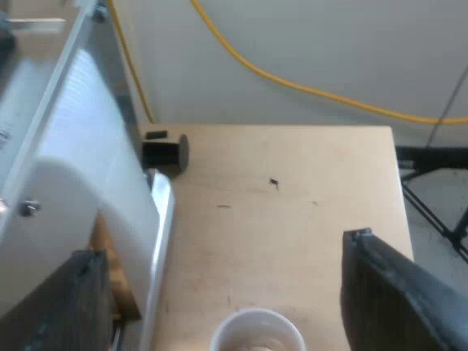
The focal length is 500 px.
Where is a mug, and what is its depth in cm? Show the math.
Location: (258, 332)
Edges: (217, 329), (298, 329)
Size in the image = 298 - 217 = 81 px
Real size ~ 7.0 cm
Distance from the camera = focal length * real size / size in the image = 500 * 7.0 / 81 = 43.2 cm
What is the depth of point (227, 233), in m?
0.607
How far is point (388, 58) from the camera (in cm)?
108.6
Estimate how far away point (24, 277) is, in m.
0.264
